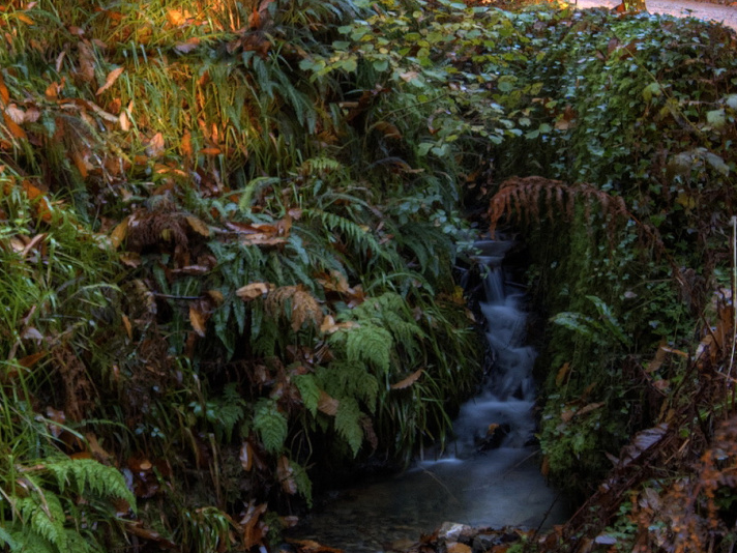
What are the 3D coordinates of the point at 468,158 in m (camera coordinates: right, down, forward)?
(0.69, -0.86, 7.59)

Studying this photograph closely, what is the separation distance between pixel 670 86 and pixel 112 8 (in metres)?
3.05

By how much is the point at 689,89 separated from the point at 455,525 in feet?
8.25

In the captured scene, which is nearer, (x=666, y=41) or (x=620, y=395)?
(x=620, y=395)

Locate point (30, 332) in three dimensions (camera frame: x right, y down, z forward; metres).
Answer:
(-1.30, 0.22, 3.78)

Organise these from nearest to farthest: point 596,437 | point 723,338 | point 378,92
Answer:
1. point 723,338
2. point 596,437
3. point 378,92

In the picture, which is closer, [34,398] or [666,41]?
[34,398]

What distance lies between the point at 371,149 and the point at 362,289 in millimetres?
1622

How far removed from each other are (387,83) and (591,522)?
4.02m

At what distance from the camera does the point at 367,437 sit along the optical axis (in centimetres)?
536

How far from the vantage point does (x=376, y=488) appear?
537 centimetres

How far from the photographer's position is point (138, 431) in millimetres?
4221

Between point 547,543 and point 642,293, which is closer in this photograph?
point 547,543

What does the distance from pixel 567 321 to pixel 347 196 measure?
1.80 metres

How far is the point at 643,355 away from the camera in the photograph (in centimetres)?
457

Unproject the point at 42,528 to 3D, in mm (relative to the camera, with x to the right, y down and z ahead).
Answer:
(-1059, 820, 3227)

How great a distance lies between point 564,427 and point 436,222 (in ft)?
6.07

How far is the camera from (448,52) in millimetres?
7486

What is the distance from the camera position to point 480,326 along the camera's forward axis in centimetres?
636

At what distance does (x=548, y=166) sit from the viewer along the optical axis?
21.6 feet

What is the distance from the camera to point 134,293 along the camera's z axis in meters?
4.56

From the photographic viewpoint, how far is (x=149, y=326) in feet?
14.7

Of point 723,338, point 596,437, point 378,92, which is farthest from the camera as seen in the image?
point 378,92
